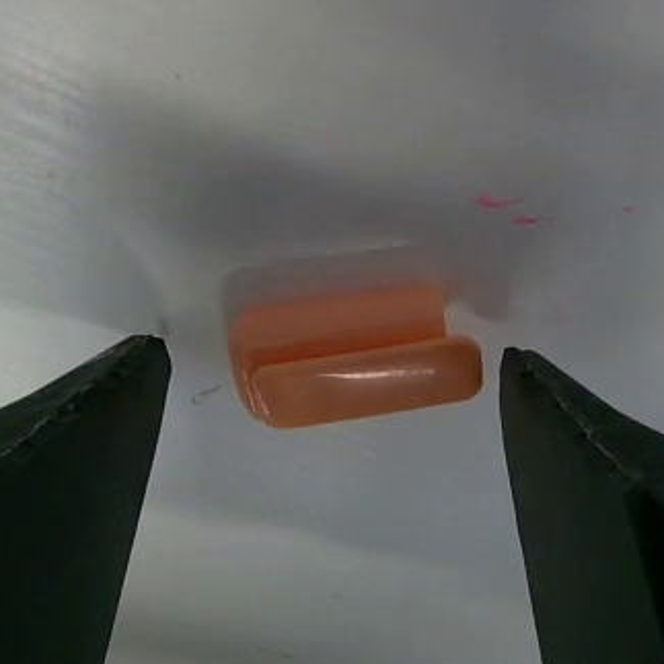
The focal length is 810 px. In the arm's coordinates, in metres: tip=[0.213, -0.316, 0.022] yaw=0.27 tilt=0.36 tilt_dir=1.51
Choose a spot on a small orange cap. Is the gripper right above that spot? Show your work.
Small orange cap: at (350, 354)
Spot straight below the gripper: (326, 360)
Offset right in the image ≈ 0.004 m
Offset up in the image ≈ 0.003 m
Image right, in the arm's axes = (cos(yaw), sin(yaw)) = (cos(0.27), sin(0.27)) = (0.964, 0.267)
Image up, in the arm's axes = (-sin(yaw), cos(yaw)) = (-0.267, 0.964)
Move = offset right · image right + offset up · image up = 0.004 · (0.964, 0.267) + 0.003 · (-0.267, 0.964) = (0.003, 0.004) m
Goal = tip + move = (0.213, -0.316) + (0.003, 0.004) = (0.216, -0.312) m
Length of the move = √(0.003² + 0.004²) = 0.005 m
Lined up (within 0.02 m)? 0.005 < 0.02, so yes
